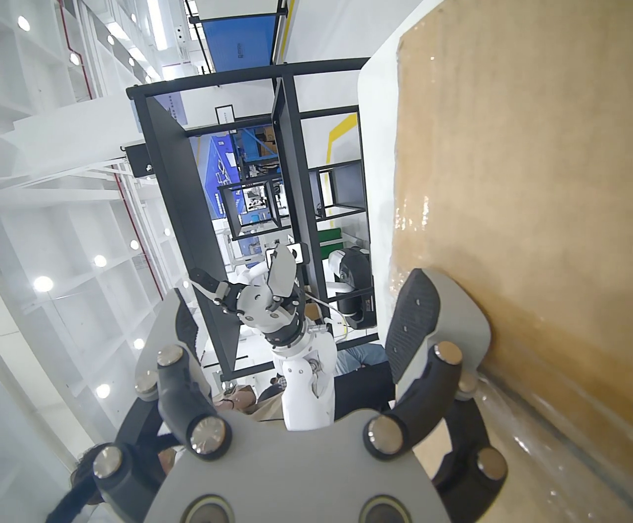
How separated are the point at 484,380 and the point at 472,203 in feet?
0.21

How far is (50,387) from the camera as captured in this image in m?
2.54

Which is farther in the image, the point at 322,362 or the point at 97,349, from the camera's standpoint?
the point at 97,349

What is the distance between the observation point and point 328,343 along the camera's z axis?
38.6cm

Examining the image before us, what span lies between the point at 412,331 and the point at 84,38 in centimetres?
535.1

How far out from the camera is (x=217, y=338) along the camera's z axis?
659 millimetres

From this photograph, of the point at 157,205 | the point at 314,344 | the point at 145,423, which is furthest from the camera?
the point at 157,205

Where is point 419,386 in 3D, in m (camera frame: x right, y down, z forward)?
(0.032, 0.035, 0.069)

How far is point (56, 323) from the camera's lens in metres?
2.76

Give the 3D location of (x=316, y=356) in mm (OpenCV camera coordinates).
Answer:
(13, 140, 372)

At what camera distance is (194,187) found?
718 mm

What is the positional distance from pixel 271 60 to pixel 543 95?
4.05m

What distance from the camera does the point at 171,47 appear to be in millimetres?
3871

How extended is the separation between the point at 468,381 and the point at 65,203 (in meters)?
4.53

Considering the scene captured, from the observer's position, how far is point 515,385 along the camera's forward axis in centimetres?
7.3

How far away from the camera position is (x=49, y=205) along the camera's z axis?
9.288 feet

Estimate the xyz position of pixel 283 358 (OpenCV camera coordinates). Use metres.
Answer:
(-0.037, 0.140, 0.363)

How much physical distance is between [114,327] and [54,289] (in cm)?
104.8

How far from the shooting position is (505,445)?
7.9 centimetres

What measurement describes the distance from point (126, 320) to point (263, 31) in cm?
446.2

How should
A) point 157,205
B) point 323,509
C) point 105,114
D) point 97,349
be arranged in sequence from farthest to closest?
point 157,205 > point 97,349 > point 105,114 > point 323,509

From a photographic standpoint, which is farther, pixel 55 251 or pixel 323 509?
pixel 55 251
